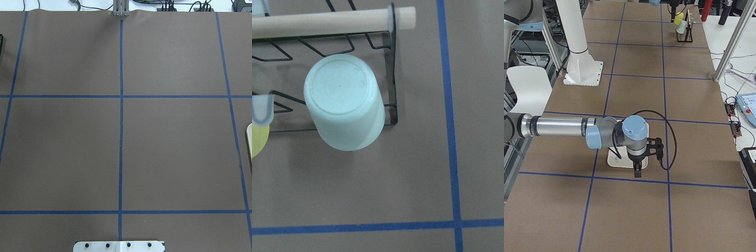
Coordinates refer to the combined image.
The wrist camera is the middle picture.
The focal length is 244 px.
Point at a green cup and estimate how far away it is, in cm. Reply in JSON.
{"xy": [347, 107], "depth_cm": 18.5}
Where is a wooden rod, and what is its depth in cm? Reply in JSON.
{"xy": [305, 23], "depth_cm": 17.2}
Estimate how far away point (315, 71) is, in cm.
19.2
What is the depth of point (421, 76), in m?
0.337
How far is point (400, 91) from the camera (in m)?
0.339
